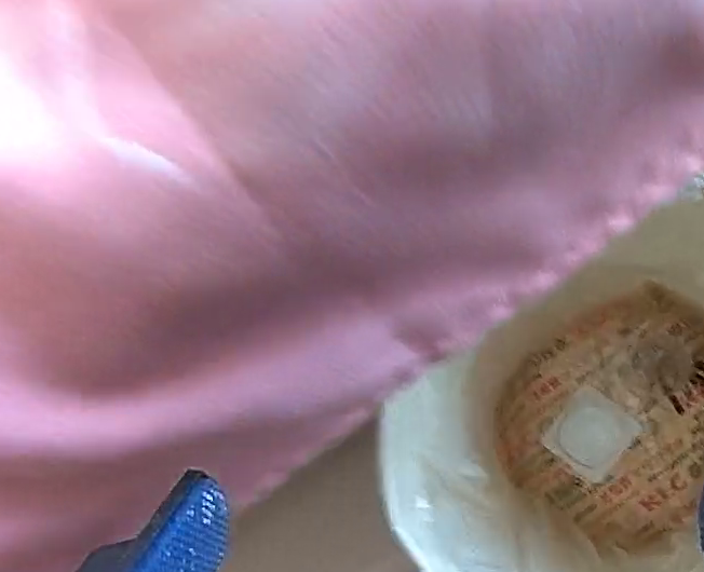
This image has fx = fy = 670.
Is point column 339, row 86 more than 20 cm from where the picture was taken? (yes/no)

No

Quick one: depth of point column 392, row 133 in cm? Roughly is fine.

9 cm

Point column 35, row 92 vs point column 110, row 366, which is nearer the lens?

Point column 35, row 92

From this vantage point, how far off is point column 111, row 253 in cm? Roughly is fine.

9 cm

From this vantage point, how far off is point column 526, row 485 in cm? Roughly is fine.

47 cm

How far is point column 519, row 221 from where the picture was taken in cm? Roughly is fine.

13 cm

